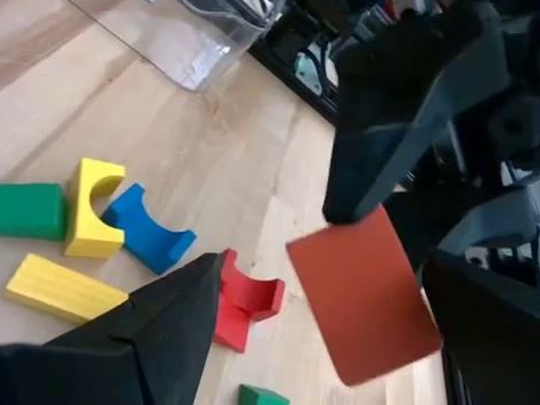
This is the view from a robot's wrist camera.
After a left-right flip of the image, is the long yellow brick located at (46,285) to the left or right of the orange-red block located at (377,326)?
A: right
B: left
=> A
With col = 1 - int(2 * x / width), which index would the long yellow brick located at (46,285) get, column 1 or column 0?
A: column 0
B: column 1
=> B
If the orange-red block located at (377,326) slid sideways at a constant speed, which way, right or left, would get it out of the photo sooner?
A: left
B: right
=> B
